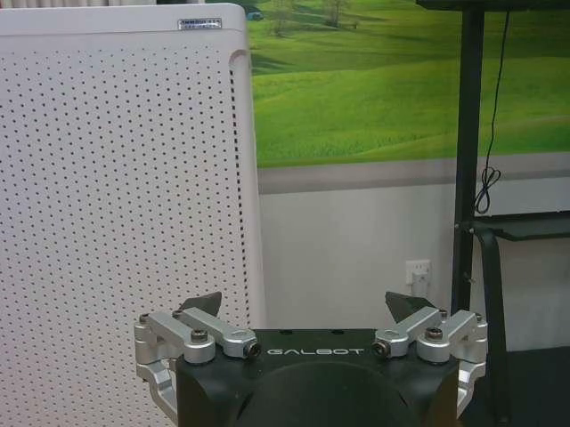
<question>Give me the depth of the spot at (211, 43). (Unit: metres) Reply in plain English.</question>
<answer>Seen from the camera, the spot at (211, 43) lies at a depth of 0.571 m.</answer>
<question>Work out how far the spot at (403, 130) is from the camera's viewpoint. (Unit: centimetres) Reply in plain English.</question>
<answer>The range from the camera to the spot at (403, 130) is 113.0 cm.</answer>
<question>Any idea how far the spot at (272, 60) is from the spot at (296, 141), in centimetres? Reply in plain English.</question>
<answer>distance from the spot at (272, 60) to the spot at (296, 141) is roughly 25.7 cm</answer>
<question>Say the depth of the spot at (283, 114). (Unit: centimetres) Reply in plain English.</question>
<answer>The spot at (283, 114) sits 110.7 cm from the camera.</answer>
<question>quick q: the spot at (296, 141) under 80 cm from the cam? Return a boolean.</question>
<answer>False</answer>
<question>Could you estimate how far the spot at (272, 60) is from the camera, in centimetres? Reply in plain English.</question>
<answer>Relative to the camera, the spot at (272, 60) sits at a depth of 107.7 cm.</answer>
